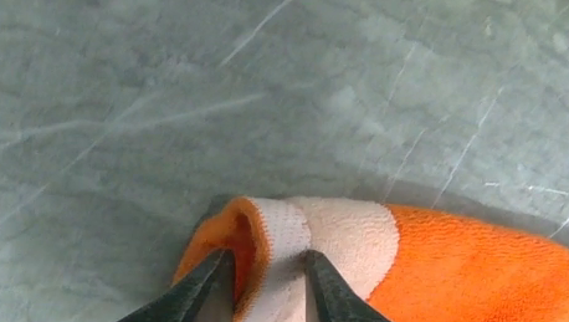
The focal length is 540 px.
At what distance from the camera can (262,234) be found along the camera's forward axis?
0.144 metres

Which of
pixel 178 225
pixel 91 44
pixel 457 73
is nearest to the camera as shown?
pixel 91 44

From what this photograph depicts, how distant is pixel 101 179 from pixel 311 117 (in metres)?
0.063

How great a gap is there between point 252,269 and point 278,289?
0.011m

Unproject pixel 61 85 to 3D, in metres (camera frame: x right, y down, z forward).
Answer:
(-0.054, -0.018, 0.132)

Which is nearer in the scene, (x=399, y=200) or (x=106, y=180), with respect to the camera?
(x=106, y=180)

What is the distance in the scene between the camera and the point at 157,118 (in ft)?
0.472

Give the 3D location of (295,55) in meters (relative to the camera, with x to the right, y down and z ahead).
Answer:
(0.003, -0.030, 0.155)

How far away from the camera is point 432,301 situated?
19.0 cm

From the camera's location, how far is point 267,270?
14.5 cm

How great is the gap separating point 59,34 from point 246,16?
0.047 m

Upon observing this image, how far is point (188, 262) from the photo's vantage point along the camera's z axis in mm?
158

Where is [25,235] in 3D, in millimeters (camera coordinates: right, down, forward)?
(-68, 20, 139)

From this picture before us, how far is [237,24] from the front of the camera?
0.145 meters

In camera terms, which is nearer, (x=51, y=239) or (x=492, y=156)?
(x=51, y=239)

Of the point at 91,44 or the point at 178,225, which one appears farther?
the point at 178,225

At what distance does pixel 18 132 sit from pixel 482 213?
6.48 inches

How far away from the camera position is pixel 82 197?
0.465 ft

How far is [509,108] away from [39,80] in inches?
6.14

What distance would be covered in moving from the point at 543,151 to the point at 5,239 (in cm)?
19.1

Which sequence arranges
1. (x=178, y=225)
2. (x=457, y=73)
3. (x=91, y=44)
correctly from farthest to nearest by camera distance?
(x=457, y=73) → (x=178, y=225) → (x=91, y=44)

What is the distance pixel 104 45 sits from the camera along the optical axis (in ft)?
0.436

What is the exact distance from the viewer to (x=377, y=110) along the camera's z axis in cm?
17.2
